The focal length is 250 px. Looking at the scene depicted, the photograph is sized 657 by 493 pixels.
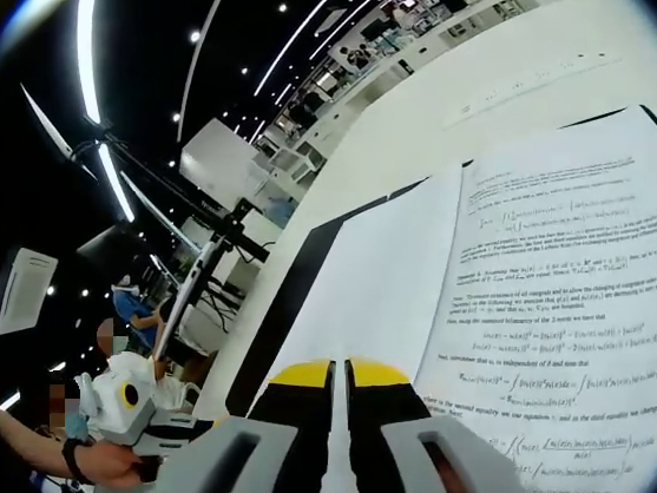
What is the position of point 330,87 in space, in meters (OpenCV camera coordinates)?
(0.035, -3.544, 4.760)

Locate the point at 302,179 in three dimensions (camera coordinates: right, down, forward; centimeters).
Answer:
(-35.6, -91.4, 332.2)

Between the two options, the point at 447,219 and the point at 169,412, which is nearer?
the point at 447,219

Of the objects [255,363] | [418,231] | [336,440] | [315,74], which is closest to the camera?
[336,440]

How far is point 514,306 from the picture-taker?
92 millimetres

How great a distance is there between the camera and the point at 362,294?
0.669ft

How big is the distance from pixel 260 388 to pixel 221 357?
234 mm

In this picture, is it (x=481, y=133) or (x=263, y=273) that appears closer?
(x=481, y=133)

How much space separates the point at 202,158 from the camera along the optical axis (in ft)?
12.768

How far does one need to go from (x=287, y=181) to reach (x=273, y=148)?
2087mm

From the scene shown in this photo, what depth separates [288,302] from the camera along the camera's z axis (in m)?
0.326

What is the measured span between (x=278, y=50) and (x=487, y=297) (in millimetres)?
5597

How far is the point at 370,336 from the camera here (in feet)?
0.537

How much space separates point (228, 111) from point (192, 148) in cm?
126.5

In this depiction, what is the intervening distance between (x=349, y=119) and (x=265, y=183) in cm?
206.4

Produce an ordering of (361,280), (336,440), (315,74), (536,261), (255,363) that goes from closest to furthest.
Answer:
(536,261), (336,440), (361,280), (255,363), (315,74)

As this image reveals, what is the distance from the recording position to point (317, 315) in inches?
9.53

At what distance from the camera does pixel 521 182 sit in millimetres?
124

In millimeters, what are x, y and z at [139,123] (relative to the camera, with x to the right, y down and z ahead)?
(-2716, -1789, 2483)

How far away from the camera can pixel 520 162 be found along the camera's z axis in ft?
0.433

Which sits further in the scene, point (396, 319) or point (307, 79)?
point (307, 79)

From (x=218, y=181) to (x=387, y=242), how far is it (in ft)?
14.403

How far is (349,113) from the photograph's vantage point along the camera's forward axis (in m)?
2.204
